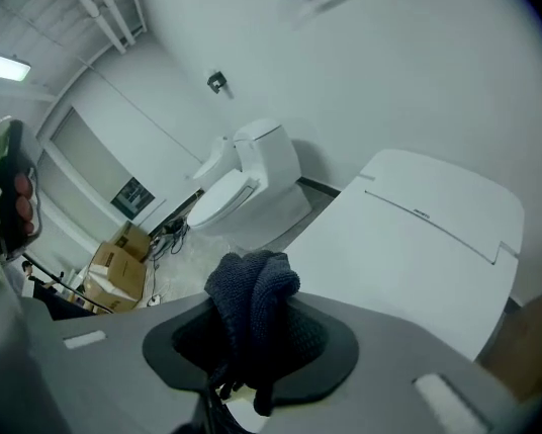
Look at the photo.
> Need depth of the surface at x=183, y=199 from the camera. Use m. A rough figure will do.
2.3
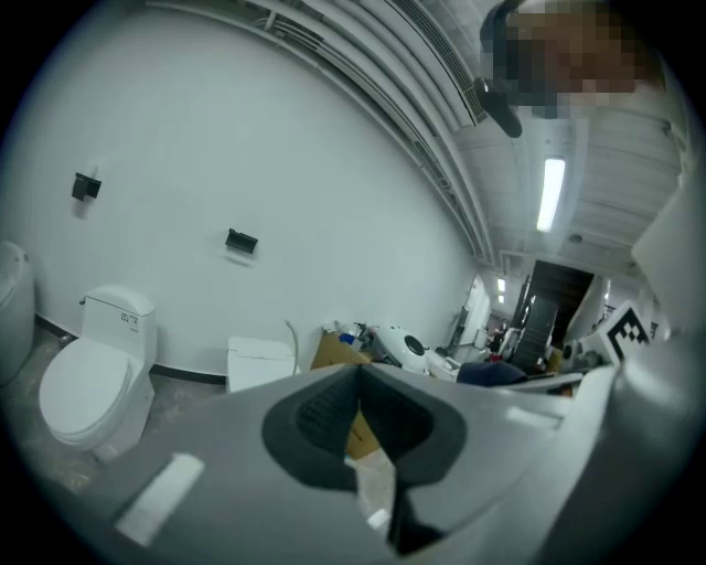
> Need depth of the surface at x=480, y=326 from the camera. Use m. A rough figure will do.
5.1
